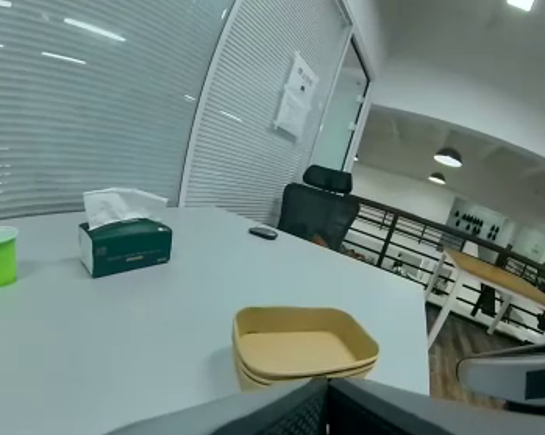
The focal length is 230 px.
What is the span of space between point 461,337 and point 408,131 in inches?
127.23

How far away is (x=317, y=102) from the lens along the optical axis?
1.715 metres

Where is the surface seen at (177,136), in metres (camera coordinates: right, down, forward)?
(-0.380, -0.326, 0.943)

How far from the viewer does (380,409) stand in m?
0.058

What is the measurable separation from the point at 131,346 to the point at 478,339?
2.890m

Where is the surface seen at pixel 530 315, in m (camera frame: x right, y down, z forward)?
(3.482, 1.201, 1.855)

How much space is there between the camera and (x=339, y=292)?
1.681 ft

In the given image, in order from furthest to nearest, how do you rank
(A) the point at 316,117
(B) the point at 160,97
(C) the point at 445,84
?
(C) the point at 445,84
(A) the point at 316,117
(B) the point at 160,97

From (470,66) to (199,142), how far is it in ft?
9.814

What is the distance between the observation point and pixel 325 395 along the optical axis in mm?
82

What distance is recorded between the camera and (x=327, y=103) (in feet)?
6.001

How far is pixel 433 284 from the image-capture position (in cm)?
220.0

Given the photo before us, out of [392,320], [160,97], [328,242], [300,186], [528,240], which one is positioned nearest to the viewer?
[392,320]

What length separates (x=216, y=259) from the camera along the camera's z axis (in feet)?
1.827

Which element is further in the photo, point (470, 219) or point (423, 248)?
point (470, 219)

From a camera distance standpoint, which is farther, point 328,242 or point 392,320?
point 328,242

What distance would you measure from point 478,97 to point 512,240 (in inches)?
92.36

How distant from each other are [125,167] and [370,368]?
93.5cm

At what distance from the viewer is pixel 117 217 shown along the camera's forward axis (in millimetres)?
415

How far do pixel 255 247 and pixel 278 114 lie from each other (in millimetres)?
983

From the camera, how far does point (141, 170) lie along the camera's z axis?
0.864m

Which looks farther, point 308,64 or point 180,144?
point 308,64

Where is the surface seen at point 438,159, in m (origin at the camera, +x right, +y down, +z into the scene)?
(2.584, -1.042, 3.245)
